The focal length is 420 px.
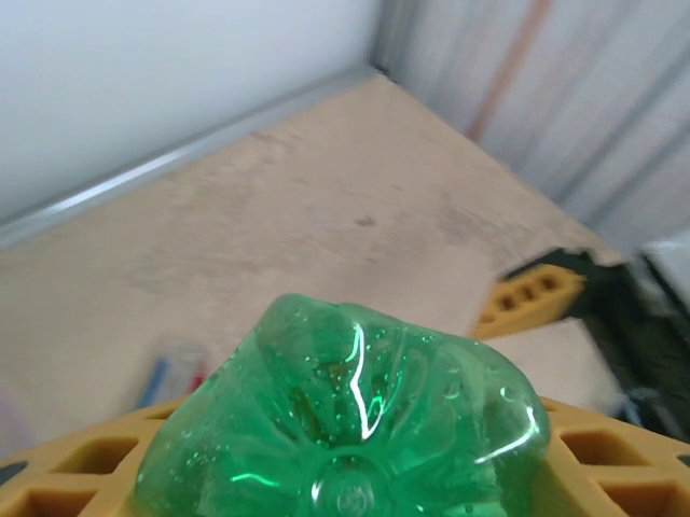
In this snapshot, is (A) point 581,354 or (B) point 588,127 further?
(B) point 588,127

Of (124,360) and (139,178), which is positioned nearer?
(124,360)

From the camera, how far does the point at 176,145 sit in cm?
74.1

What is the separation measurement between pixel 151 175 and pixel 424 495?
709mm

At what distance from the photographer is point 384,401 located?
67 mm

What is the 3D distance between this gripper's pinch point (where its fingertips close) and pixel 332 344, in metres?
0.029

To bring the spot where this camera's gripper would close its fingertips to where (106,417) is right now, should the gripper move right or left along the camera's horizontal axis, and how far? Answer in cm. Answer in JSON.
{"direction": "left", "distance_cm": 26.8}

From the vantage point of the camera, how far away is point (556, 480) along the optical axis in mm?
63

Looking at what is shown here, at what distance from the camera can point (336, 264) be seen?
63.3 cm

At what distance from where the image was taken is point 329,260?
635 millimetres

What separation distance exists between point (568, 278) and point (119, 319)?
1.705 feet

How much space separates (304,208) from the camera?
26.83 inches

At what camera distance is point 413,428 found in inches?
2.52

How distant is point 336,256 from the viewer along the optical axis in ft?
2.103

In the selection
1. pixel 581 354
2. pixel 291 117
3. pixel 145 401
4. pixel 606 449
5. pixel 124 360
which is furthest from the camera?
pixel 291 117

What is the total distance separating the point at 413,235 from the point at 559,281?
46.8 centimetres

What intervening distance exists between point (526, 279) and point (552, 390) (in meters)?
0.433

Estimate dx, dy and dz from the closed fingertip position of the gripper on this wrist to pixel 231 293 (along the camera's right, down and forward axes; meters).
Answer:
(-0.152, 0.018, 0.487)

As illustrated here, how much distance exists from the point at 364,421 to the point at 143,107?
0.743 m

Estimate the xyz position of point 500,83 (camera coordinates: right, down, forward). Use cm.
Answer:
(30.8, -33.1, 80.2)

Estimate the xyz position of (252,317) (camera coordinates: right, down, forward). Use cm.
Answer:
(-11.8, 8.3, 56.7)

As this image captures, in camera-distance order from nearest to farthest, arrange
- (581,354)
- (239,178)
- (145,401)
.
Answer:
(145,401) → (581,354) → (239,178)

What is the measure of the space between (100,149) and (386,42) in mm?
632

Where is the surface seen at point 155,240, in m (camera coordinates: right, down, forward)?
(-0.268, -0.022, 0.607)

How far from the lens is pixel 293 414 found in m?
0.065

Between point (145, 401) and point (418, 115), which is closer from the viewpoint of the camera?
point (145, 401)

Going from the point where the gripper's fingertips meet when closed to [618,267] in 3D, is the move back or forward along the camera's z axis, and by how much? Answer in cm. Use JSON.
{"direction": "forward", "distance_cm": 13.2}
